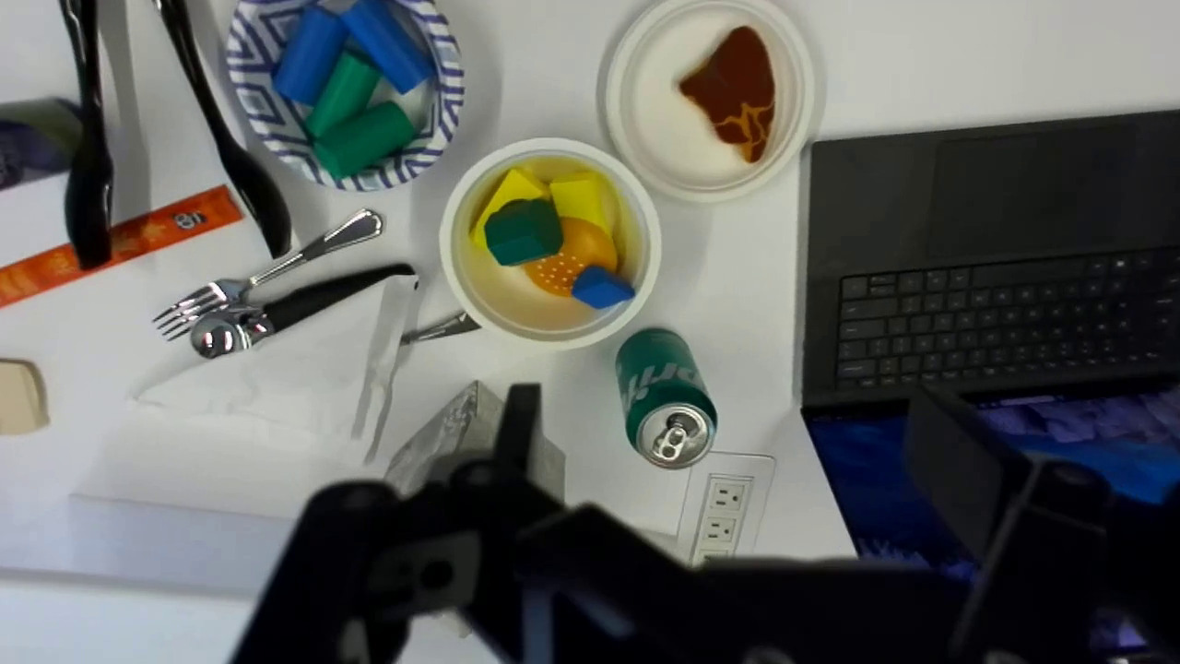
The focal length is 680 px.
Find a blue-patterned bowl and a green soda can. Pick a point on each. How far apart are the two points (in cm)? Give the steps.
Blue-patterned bowl: at (448, 102), depth: about 45.3 cm
Green soda can: at (656, 368), depth: about 51.0 cm
Difference across the image: about 23.2 cm
Depth difference = 51.0 - 45.3 = 5.7 cm
Total distance = sqrt(difference across the image^2 + depth difference^2) = sqrt(23.2^2 + 5.7^2) = 23.9 cm
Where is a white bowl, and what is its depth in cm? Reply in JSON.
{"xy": [459, 278], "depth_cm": 48.6}
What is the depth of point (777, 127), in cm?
50.8
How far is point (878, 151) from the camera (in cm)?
51.8
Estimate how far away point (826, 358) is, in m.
0.587
